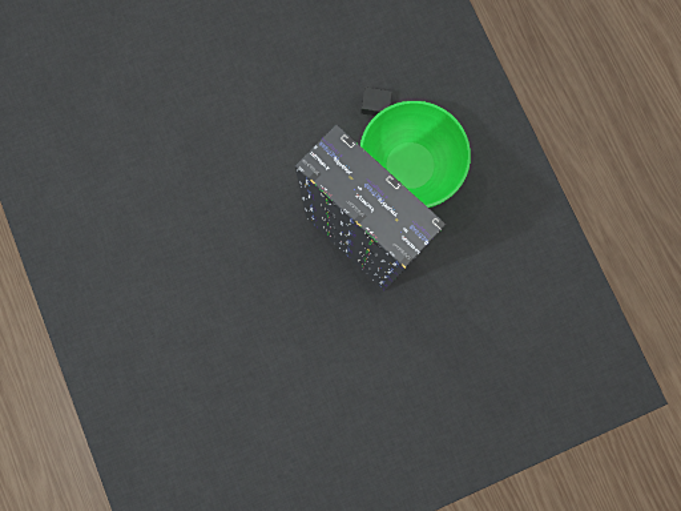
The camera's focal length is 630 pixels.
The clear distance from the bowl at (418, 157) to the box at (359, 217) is 2.0 centimetres.
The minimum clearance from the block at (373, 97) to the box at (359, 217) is 11.0 centimetres.
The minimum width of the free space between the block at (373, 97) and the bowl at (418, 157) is 1.5 centimetres.
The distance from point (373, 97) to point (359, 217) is 31.2 centimetres.
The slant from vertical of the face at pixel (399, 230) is 90°.
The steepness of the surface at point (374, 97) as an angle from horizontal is 0°.
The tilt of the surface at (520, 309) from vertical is 90°.
